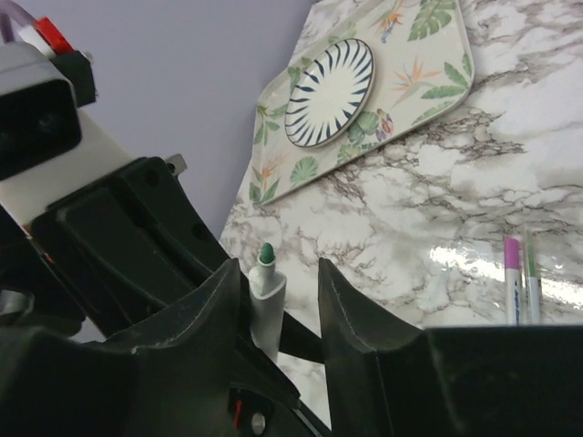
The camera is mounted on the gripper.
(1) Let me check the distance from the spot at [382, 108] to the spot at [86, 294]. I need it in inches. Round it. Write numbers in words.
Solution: Nineteen inches.
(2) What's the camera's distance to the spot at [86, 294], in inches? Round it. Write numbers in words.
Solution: Six inches.
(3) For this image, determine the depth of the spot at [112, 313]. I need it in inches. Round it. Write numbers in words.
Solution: Six inches.
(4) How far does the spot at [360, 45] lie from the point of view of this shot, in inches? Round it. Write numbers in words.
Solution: Twenty-three inches.
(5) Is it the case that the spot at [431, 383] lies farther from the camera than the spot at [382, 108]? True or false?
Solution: False.
